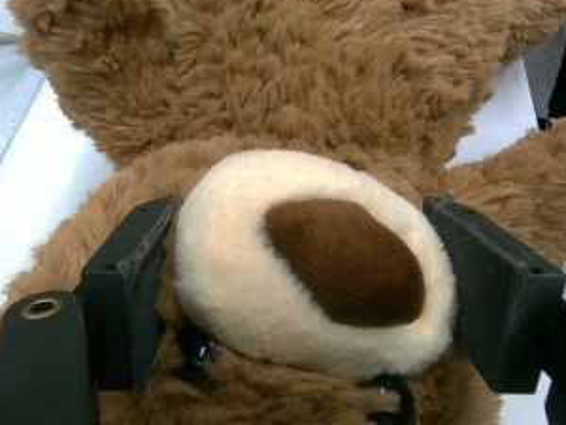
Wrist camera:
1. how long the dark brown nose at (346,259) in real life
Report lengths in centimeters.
Around 3.1 centimeters
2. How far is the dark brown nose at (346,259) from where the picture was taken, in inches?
Around 3.1 inches
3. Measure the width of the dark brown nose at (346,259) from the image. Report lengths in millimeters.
Around 20 millimeters
